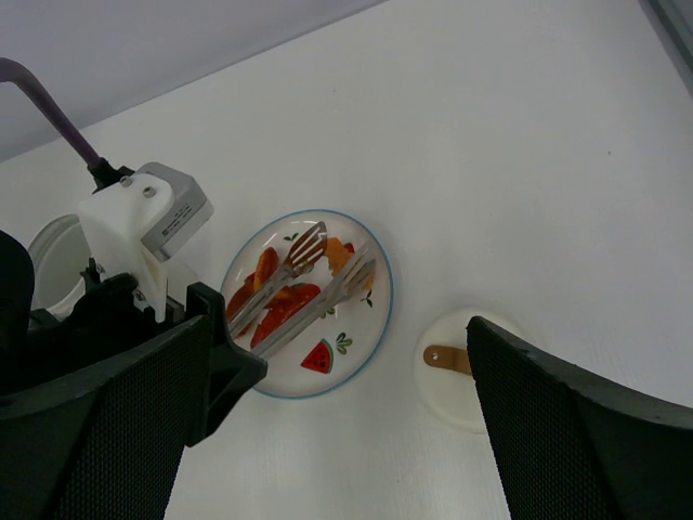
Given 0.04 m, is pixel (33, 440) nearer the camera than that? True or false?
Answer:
False
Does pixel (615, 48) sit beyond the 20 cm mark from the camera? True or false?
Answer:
True
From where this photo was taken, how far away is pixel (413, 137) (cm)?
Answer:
49.0
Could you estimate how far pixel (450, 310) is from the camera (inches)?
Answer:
15.9
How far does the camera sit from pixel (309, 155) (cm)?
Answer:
53.6
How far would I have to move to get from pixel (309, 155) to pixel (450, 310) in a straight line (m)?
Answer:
0.268
